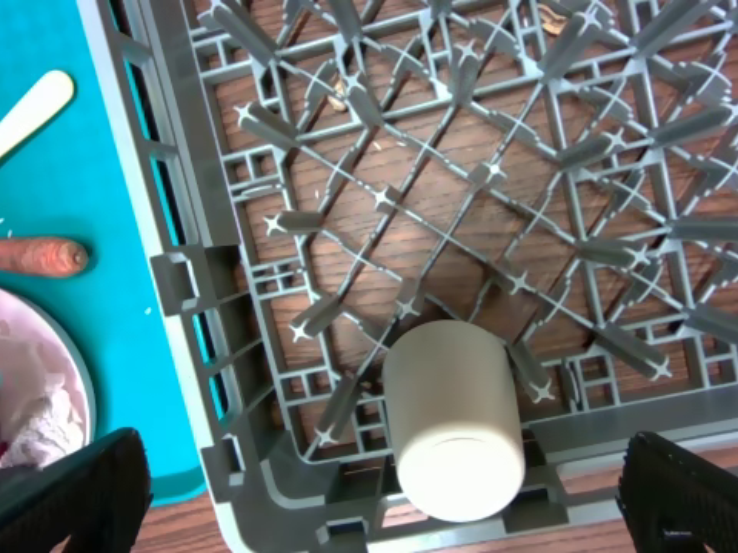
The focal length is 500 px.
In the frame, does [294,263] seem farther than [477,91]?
Yes

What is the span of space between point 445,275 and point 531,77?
0.128 meters

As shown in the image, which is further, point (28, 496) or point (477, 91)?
point (477, 91)

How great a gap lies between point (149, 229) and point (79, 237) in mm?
147

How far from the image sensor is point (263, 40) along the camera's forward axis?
0.909 feet

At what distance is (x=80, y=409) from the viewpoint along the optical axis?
0.344 meters

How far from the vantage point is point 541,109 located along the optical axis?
0.973 ft

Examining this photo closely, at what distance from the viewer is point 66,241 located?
0.327 meters

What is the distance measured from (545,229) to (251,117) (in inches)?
7.26

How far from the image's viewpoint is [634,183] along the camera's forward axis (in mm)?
284

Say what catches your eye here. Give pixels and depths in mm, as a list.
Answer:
- cup (457,415): 220 mm
- grey rack (512,183): 303 mm

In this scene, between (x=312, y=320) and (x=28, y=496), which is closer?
(x=28, y=496)

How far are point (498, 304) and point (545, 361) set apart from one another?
44 mm

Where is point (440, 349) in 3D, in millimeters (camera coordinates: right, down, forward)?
(38, 38, 261)

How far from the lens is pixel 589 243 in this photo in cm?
28.6

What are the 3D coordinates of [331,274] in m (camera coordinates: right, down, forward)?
(-0.024, -0.002, 0.324)

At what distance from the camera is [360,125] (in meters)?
0.304

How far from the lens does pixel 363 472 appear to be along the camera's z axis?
319 mm
